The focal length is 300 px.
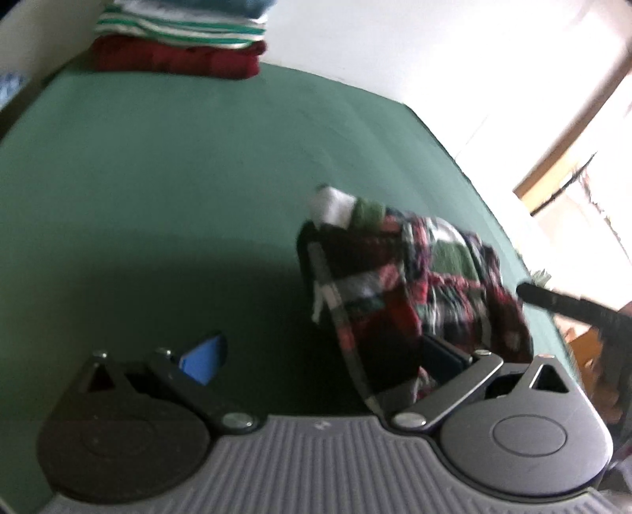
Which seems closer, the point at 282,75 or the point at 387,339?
the point at 387,339

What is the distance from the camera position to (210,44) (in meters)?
0.319

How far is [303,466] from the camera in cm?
4.7

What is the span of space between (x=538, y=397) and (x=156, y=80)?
48.5cm

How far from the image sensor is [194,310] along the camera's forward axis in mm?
173

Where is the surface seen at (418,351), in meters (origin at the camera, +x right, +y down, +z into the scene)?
(0.041, 0.040, 0.123)

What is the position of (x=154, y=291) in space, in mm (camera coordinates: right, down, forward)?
(-113, 19, 167)

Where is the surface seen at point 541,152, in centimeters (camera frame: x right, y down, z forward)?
(97.9, -50.1, 101.6)

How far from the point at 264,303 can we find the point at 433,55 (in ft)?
2.375

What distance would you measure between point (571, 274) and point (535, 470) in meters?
2.575

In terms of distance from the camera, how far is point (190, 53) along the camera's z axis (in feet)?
1.044

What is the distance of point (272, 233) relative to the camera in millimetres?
242

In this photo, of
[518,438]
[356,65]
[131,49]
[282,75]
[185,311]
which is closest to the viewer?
[518,438]

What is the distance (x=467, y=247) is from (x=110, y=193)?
284mm

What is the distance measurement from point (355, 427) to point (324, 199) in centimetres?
12.2

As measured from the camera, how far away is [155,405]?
0.058 metres

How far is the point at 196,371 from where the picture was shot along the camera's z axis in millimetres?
98

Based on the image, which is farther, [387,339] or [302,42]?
[302,42]

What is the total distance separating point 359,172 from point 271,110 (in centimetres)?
15.4

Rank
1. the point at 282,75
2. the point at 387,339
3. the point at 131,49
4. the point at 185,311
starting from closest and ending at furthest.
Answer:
the point at 387,339 → the point at 185,311 → the point at 131,49 → the point at 282,75

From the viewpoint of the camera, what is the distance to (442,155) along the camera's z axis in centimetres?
55.9

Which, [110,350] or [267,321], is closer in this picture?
[110,350]

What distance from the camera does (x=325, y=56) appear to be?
1.714 feet
